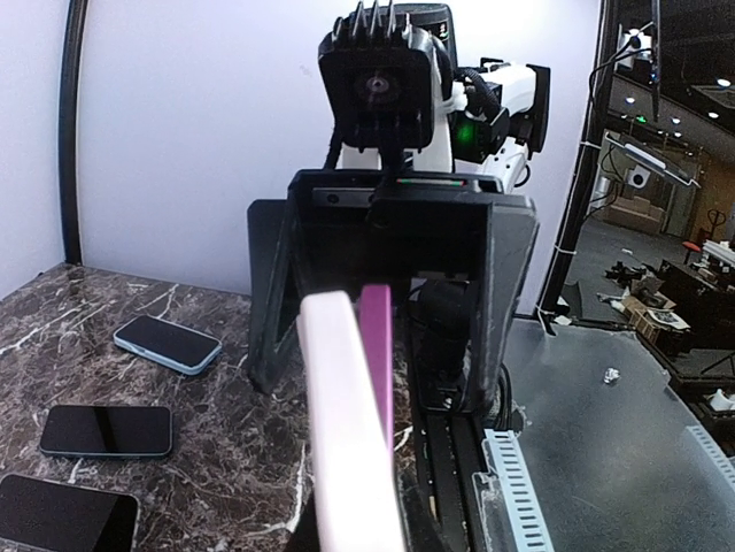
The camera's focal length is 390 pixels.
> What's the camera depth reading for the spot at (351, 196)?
0.182 m
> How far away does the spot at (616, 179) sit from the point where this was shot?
0.658 m
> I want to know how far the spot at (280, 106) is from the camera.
0.617 m
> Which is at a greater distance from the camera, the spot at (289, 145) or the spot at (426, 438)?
The spot at (289, 145)
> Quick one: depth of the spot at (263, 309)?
0.142 m
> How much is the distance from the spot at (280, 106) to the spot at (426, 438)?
0.553 m
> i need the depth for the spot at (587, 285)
3.412 m
